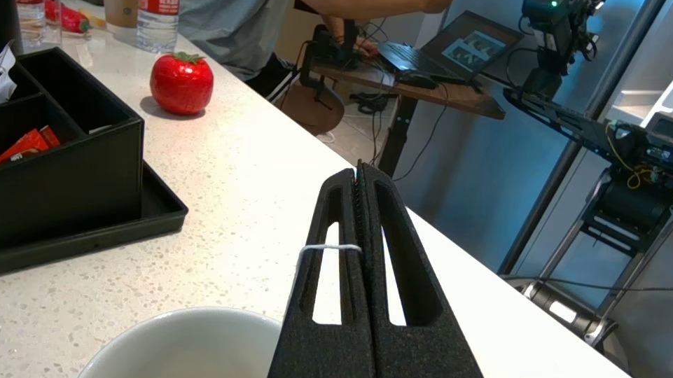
Prompt: What depth does the camera see the point at (497, 171) at?
Response: 153.2 cm.

Prompt: depth from camera for the point at (291, 152)
Response: 53.4 cm.

Prompt: please estimate depth for the point at (219, 367)
Response: 16.6 cm.

Prompt: which of the point at (71, 46) and the point at (486, 244) does the camera see from farther away
Response: The point at (486, 244).

Prompt: What's the spatial distance between the point at (71, 46) and the point at (219, 367)?
Response: 69.5 cm.

